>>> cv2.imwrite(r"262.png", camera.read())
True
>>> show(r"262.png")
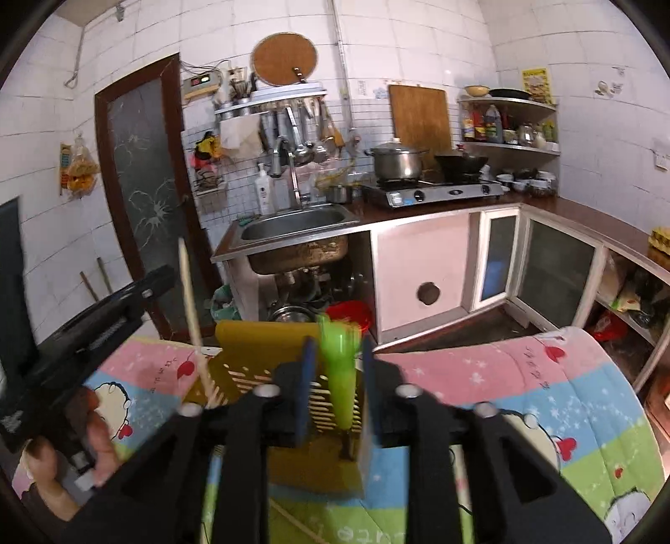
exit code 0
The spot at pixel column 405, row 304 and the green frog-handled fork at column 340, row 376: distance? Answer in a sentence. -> They're about 120.6 cm apart.
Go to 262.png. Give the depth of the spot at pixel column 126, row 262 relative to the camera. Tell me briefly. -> 128.2 cm from the camera.
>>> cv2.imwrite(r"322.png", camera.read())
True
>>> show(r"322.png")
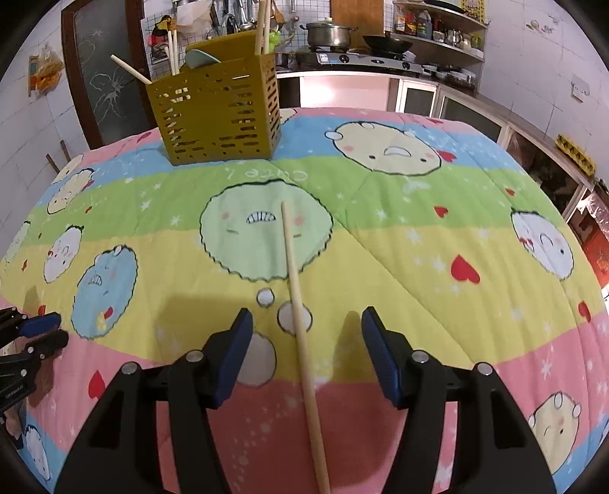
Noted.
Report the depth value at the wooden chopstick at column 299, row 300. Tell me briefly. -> About 14.5 cm from the camera.
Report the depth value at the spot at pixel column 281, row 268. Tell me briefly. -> Estimated at 16.2 cm.
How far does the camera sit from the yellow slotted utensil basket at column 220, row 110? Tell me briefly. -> 21.9 cm from the camera.
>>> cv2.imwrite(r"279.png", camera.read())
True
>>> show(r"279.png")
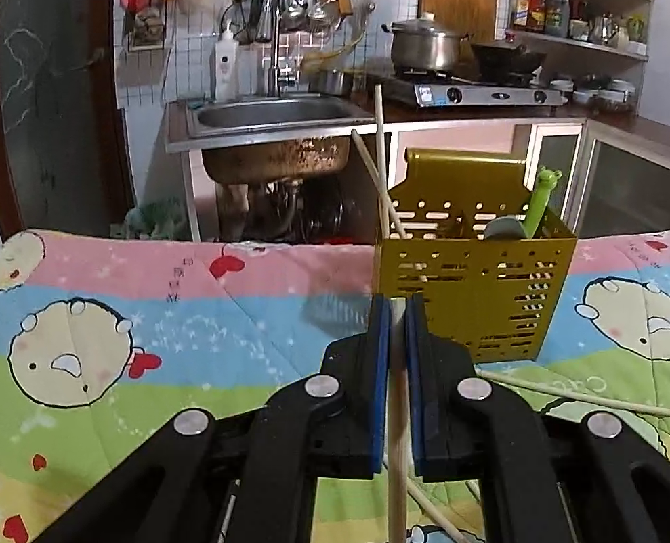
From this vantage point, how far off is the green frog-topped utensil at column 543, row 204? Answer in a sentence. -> I'd say 32.3 cm.
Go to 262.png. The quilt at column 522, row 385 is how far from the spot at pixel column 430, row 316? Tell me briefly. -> Around 115.4 cm, point to point.
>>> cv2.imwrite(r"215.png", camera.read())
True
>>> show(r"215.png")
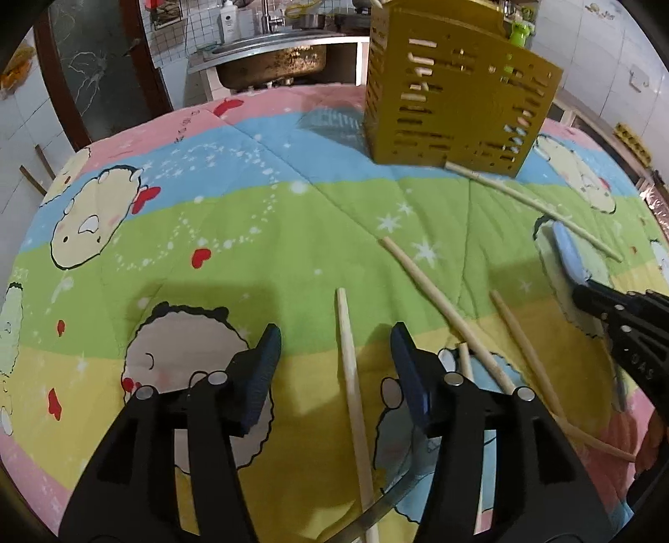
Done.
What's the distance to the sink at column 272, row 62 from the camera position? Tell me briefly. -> Somewhere near 69.3 cm.
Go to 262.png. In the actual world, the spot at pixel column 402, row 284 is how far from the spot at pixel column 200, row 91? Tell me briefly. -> Somewhere around 148.0 cm.
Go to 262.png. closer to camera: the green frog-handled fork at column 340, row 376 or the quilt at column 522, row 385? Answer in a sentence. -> The closer one is the green frog-handled fork.
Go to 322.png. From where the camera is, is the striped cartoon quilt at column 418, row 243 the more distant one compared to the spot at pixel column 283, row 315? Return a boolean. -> True
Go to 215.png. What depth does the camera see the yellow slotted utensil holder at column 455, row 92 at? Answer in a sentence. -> It's about 13.7 cm away.
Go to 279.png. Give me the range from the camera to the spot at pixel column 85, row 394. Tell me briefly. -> About 29.7 cm from the camera.
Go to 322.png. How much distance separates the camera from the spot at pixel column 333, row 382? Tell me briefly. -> Roughly 11.1 cm.
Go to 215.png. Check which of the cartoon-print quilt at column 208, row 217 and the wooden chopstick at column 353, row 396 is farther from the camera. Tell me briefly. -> Farther: the cartoon-print quilt
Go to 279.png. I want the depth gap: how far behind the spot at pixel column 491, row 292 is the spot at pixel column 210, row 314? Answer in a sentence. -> The spot at pixel column 210, row 314 sits 8.7 cm further back.
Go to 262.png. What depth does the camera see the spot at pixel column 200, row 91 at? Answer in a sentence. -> It's 97.4 cm away.
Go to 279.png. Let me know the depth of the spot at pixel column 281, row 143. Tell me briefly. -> 107.3 cm or so.
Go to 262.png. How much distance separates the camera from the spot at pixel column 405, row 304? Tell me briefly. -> 126.6 cm, roughly.
